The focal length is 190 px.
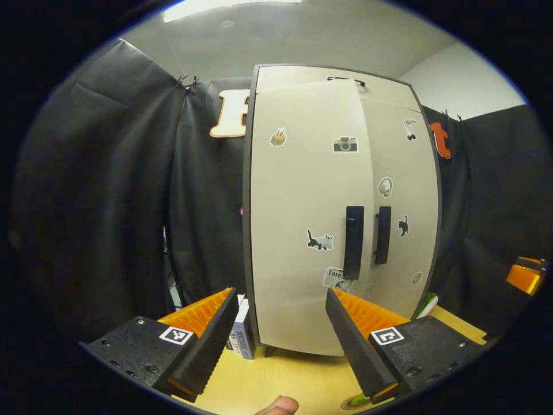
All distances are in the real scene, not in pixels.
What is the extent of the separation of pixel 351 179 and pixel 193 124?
29.33 inches

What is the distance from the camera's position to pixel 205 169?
70.7 centimetres

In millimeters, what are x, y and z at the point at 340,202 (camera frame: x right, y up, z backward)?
(107, 11, -297)

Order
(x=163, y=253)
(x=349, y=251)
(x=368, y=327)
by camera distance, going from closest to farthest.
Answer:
(x=368, y=327) < (x=349, y=251) < (x=163, y=253)

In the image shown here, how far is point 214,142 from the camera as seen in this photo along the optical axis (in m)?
0.70

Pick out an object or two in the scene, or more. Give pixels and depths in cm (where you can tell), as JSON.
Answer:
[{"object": "cabinet", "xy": [339, 207], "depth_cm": 29.9}, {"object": "wooden table", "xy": [290, 377]}]

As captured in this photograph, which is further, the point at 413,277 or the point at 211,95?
the point at 211,95

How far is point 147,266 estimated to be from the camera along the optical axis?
0.53 meters

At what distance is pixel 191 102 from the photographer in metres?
0.69

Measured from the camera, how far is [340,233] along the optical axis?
0.984 feet

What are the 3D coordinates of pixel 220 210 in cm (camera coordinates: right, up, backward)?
(-22.6, -1.1, -72.2)

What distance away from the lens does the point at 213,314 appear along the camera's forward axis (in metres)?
0.10

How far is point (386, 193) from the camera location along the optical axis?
0.34 m

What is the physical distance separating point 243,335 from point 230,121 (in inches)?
34.32

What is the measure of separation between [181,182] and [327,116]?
0.63 meters

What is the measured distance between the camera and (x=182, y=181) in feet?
2.28

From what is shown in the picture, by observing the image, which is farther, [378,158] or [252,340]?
[252,340]

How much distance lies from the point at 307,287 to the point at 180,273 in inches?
24.51
